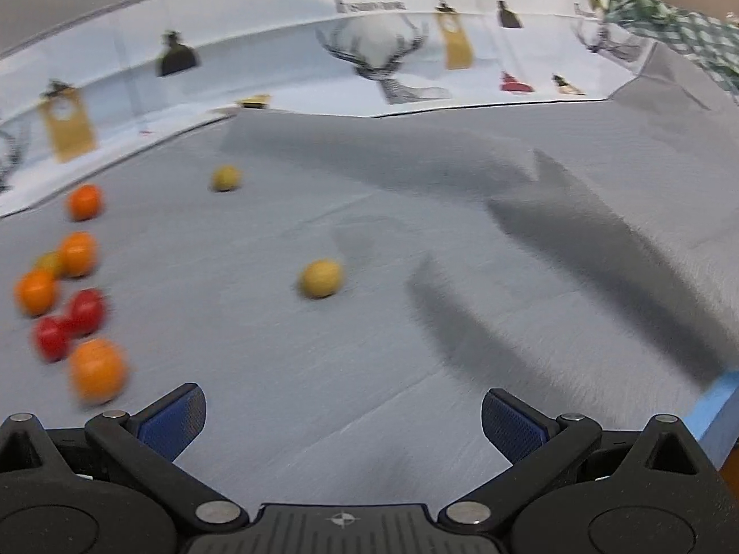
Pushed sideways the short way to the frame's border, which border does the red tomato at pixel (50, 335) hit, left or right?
Left.
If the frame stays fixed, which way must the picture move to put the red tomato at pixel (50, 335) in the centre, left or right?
Right.
